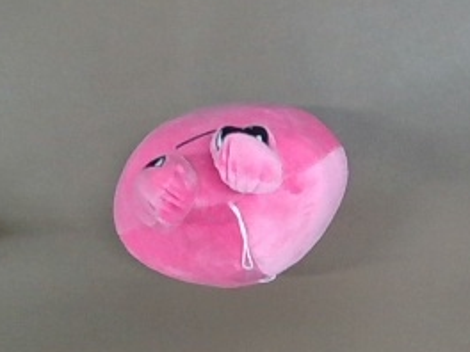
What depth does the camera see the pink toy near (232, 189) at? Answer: Roughly 48.7 centimetres.
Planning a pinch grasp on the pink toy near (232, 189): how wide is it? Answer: Roughly 17.2 centimetres.
